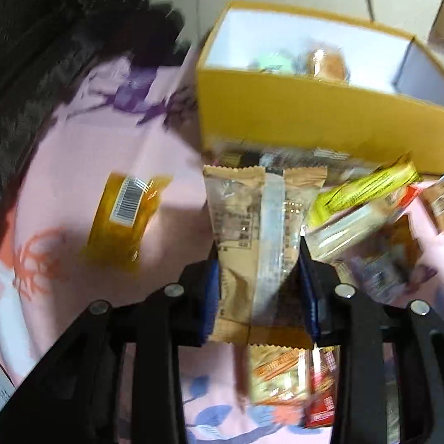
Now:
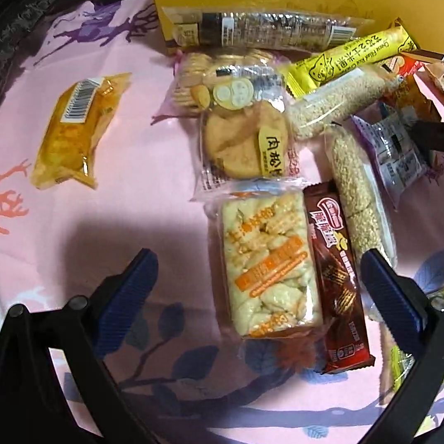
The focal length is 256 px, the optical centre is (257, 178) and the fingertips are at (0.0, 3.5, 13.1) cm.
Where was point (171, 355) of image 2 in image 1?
[196, 409]
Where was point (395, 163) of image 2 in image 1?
[380, 292]
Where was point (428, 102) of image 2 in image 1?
[414, 241]
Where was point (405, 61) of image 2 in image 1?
[407, 191]
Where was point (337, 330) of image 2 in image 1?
[316, 402]
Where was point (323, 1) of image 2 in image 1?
[347, 139]
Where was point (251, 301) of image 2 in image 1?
[264, 383]
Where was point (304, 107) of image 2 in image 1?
[316, 246]
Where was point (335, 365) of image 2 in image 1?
[314, 423]
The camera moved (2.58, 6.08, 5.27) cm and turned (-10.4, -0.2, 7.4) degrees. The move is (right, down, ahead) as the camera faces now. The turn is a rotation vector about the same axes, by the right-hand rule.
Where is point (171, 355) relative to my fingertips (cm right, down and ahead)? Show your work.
Match in image 1: (196, 409)
Lens distortion: too large to triangulate
Estimated depth ≈ 12.5 cm
Right of the camera ≈ -5.4 cm
Down from the camera ≈ 11.1 cm
Offset = (right, down, depth) - fingertips = (-5.4, 11.1, 12.5) - (0.0, 3.5, 13.1) = (-5.4, 7.6, -0.6) cm
Would the fingertips close on that exact spot? no
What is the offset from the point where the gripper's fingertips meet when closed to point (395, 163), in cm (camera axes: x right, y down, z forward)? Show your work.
Match in image 1: (380, 292)
Lens distortion: too large to triangulate
Estimated depth ≈ 15.3 cm
Right of the camera ≈ 9.3 cm
Down from the camera ≈ -1.0 cm
Offset = (right, down, depth) - fingertips = (9.3, -1.0, 15.3) - (0.0, 3.5, 13.1) = (9.3, -4.5, 2.2) cm
Would the fingertips close on that exact spot? no
